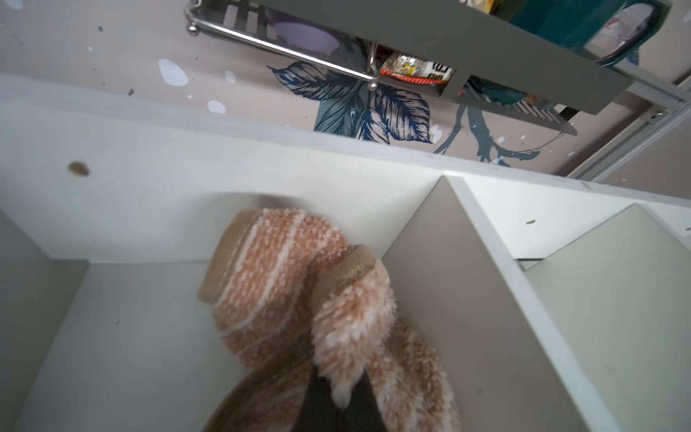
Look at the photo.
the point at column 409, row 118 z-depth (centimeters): 43
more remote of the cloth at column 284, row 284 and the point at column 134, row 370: point at column 134, row 370
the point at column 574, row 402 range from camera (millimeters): 66
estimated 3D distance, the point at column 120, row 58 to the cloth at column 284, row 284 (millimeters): 369
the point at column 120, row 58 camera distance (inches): 11
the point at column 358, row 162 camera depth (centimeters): 10
